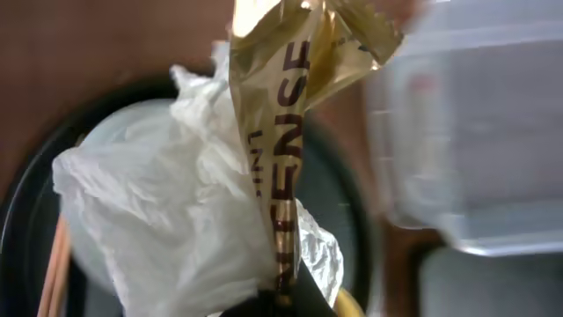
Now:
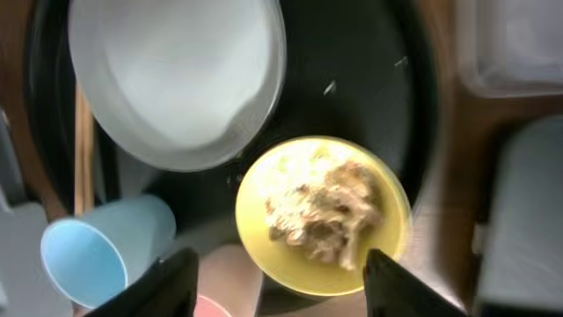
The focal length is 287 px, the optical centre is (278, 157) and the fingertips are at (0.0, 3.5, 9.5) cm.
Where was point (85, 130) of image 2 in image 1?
[59, 270]
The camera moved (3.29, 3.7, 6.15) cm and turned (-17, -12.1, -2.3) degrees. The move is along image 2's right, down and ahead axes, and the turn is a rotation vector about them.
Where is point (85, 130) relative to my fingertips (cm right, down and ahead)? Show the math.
Same point in image 1: (59, 270)
Lens distortion: small
With the camera's turn undone = (59, 270) rotated by (17, 12.1, 2.3) degrees = (150, 166)
Disparity in x = 150 - 85 = 65 px
Pixels from centre = 150 - 278 = -128 px
Depth = (focal length * move right - pixels from centre * move ahead) / disparity = (287 * 3.29 - (-128) * 6.15) / 65 = (944.23 - (-787.2)) / 65 = 1731.43 / 65 = 26.6 cm
Right of the camera ~ -18.1 cm
Down from the camera ~ -2.5 cm
From the fingertips = (right, down, depth) - fingertips = (-18.1, -2.5, 26.6) - (0.0, 3.5, 9.5) = (-18.1, -6.0, 17.1) cm
Between the fingers? no
